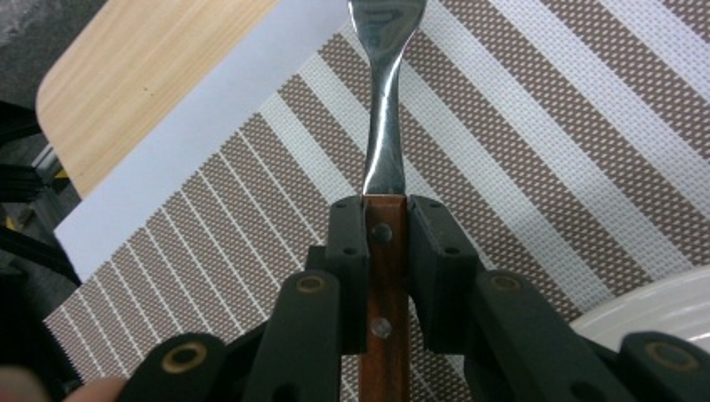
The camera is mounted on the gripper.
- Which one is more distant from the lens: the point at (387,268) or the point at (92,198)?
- the point at (92,198)
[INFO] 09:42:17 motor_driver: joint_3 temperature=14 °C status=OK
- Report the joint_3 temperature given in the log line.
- 14 °C
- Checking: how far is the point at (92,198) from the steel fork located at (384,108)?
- 164 millimeters
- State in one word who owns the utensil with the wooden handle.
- Unknown
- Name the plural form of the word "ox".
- Oxen
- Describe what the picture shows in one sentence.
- A black gripper holds a metal utensil by its wooden handle above a brown and white striped placemat, with part of a white dish at the right edge.
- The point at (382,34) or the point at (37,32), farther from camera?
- the point at (37,32)
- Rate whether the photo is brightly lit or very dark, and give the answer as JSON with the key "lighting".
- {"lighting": "brightly lit"}
